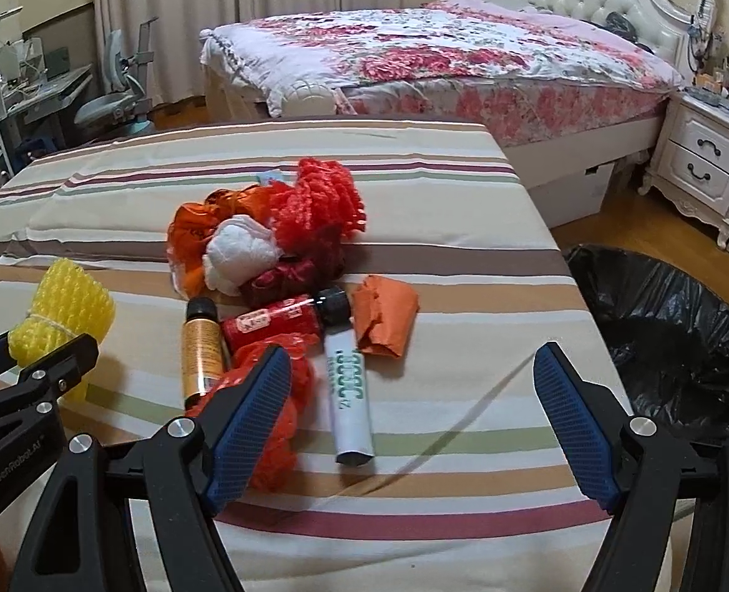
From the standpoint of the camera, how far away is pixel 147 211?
0.311m

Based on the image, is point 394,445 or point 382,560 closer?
point 382,560

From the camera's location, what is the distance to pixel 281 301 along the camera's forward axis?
0.213 m

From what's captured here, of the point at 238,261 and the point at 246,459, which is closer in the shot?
the point at 246,459

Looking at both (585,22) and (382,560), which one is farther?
(585,22)

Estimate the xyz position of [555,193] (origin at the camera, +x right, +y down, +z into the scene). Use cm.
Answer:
(63.9, -33.9, 115.0)

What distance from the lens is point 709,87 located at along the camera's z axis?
3.369 ft

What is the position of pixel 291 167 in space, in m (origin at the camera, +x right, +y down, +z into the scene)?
(-0.073, -0.122, 0.354)

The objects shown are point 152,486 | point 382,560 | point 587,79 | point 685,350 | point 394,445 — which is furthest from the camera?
point 587,79

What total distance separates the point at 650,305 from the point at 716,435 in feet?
0.552

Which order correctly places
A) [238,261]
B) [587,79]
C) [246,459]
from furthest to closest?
[587,79] > [238,261] > [246,459]

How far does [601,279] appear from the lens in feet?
1.198

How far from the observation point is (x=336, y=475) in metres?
0.156

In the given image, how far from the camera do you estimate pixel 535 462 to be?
151mm

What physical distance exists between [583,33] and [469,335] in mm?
1842

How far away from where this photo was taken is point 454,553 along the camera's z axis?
5.03 inches

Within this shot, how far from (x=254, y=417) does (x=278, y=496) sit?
0.085 metres

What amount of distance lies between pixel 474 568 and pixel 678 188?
6.072 feet

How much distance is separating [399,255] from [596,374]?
0.145 metres

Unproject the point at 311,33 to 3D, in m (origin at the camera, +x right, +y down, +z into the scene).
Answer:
(-0.192, -0.800, 0.985)

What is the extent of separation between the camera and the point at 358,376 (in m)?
0.183

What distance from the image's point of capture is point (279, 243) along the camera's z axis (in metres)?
0.227

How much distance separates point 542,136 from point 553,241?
83.3 centimetres
